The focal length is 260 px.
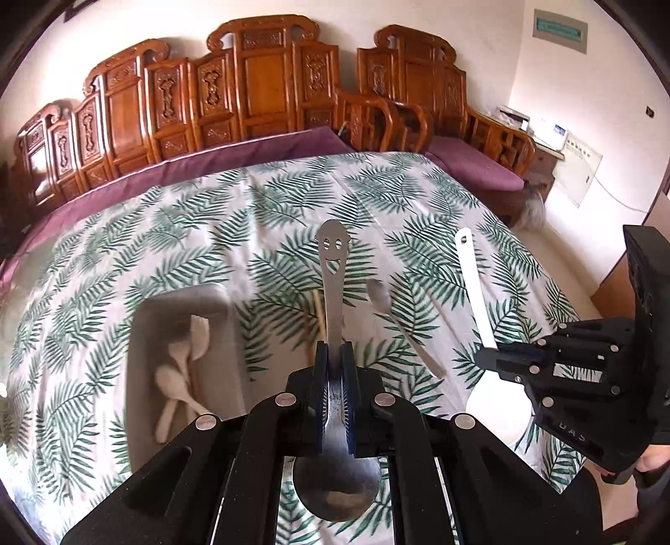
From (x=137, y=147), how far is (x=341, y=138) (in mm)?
988

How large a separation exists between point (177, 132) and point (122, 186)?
35.1 centimetres

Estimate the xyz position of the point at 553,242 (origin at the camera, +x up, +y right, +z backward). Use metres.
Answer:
(0.293, 1.507, -1.281)

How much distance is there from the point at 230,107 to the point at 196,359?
1147 mm

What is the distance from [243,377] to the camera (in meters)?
0.24

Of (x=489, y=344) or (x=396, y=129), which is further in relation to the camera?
(x=396, y=129)

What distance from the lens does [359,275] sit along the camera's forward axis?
0.34 m

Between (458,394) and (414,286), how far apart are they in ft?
0.51

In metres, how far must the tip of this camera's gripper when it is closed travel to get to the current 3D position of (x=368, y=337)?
0.16

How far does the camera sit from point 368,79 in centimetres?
98.3

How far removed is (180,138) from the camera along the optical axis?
2.943 ft

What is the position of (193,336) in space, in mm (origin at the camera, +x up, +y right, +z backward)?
(-57, -159, -254)

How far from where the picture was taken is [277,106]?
0.96m

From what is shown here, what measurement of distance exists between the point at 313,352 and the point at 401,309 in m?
0.12

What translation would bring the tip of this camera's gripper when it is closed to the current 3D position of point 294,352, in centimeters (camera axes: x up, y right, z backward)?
(-3.7, -4.3, -13.7)

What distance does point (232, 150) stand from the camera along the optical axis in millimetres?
909

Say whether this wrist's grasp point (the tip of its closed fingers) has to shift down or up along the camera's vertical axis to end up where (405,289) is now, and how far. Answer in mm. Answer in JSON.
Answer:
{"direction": "up", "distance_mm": 30}

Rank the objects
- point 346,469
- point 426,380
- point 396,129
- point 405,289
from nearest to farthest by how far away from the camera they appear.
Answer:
point 346,469, point 426,380, point 405,289, point 396,129

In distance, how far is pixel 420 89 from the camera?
3.448 feet

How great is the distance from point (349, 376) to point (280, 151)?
996 mm

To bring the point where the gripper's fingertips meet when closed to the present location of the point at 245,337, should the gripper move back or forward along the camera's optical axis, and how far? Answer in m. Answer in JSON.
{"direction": "forward", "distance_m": 0.146}

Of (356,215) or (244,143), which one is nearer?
(356,215)

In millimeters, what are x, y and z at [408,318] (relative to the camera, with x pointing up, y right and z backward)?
(-40, 90, -304)

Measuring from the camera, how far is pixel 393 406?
0.250 ft

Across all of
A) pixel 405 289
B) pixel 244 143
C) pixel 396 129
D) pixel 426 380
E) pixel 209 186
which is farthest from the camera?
pixel 244 143

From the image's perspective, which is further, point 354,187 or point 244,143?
point 244,143

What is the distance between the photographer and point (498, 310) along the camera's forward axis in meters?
0.32
